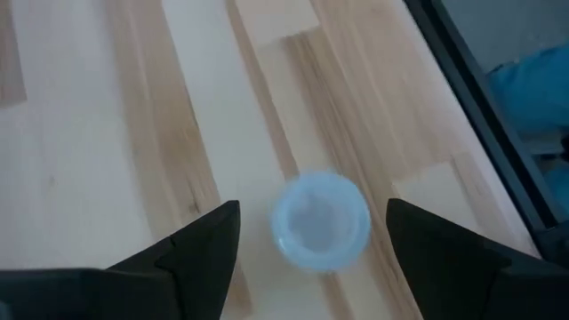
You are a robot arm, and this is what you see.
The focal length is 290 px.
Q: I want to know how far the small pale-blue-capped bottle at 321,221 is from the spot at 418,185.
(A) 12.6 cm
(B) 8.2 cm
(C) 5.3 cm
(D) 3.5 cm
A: C
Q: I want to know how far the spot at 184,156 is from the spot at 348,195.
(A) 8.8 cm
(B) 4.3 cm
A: A
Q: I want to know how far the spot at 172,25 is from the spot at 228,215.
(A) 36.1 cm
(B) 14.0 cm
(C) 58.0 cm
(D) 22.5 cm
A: B
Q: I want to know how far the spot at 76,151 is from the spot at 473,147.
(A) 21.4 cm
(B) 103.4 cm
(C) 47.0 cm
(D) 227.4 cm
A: A
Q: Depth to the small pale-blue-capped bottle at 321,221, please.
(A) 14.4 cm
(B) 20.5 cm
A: A
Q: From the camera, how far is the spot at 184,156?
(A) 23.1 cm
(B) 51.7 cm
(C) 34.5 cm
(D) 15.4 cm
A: D
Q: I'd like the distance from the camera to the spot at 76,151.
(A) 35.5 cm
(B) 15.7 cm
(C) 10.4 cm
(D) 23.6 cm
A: B
